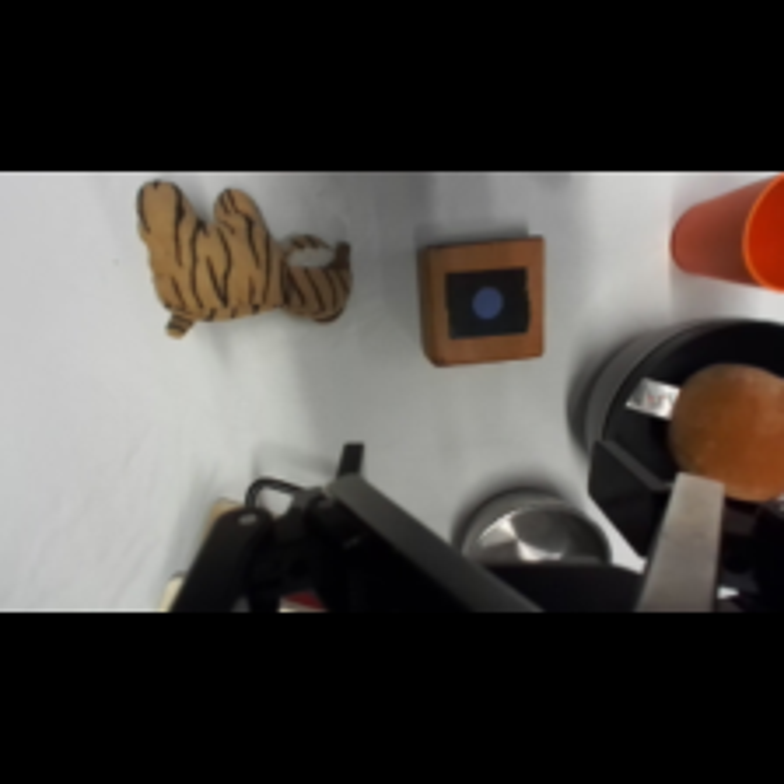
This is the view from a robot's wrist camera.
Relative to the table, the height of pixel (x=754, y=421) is 94 mm.
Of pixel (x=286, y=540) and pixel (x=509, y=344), pixel (x=509, y=344) is lower.
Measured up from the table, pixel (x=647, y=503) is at 252 mm.
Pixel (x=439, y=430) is 0 mm above the table.
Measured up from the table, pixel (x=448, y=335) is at 38 mm.
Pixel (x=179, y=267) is 72 mm above the table.
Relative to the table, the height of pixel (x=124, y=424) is 0 mm.
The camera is 351 mm above the table.
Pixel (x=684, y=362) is 32 mm above the table.
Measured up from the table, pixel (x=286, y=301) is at 47 mm.
